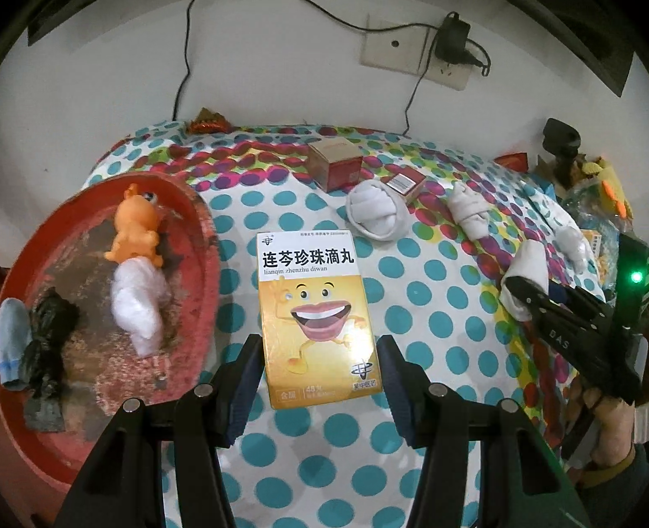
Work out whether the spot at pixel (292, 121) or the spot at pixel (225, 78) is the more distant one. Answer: the spot at pixel (292, 121)
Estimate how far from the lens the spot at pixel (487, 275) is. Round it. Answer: 23 cm
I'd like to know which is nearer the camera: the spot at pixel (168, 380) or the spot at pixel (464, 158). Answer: the spot at pixel (168, 380)
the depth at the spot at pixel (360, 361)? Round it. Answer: 10 cm
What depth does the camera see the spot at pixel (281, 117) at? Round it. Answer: 36 cm
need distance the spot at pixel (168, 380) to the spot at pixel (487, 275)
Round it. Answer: 31 cm
